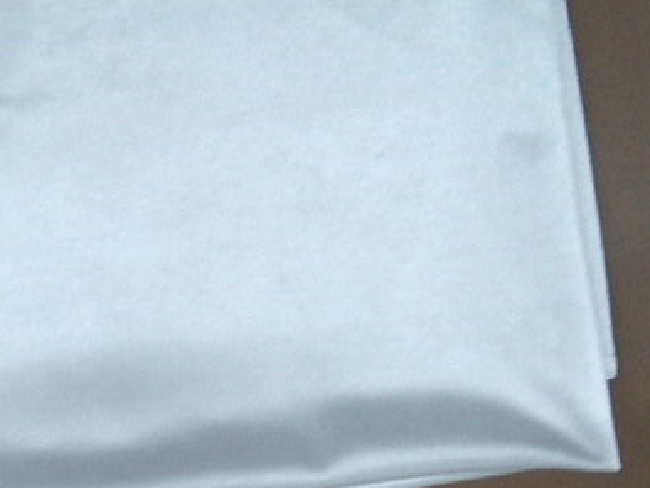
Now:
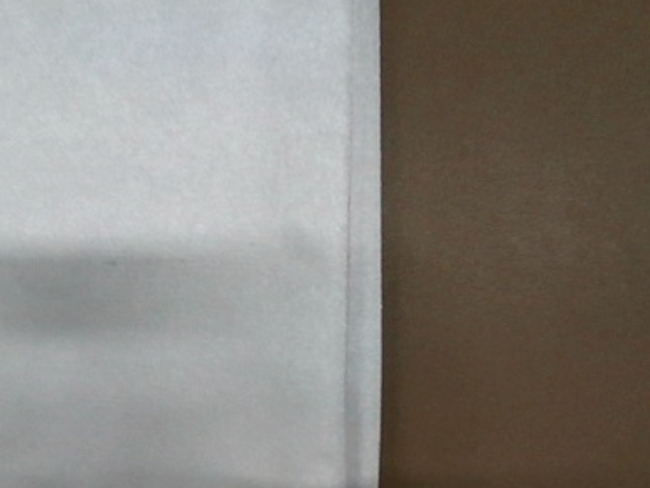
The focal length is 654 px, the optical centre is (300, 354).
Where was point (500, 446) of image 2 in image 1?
out of view
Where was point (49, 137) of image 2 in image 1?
[324, 70]
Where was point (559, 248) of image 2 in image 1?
out of view
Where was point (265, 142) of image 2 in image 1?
[483, 47]
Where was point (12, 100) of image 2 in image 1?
[294, 48]
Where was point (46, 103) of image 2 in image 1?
[319, 47]
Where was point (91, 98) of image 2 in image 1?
[352, 37]
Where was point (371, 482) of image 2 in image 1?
[599, 287]
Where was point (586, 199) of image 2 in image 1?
out of view
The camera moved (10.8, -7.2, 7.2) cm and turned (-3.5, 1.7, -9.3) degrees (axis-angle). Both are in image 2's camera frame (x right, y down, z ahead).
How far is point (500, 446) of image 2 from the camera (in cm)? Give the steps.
In image 1: out of view, so can't triangulate
Depth by eye ≈ 23.0 cm
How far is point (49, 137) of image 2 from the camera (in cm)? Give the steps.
In image 1: (324, 70)
Lens distortion: small
Corrected for the turn = (324, 70) rotated by (3.5, -1.7, 9.3) degrees = (355, 28)
Parallax in x = 355 - 49 = 306 px
Pixels from centre = 355 - 300 = 55 px
Depth = (focal length · move right - pixels from centre · move ahead) / parallax = (654 · 10.8 - 55 · 7.2) / 306 = (7063.2 - 396) / 306 = 6667.2 / 306 = 21.8 cm
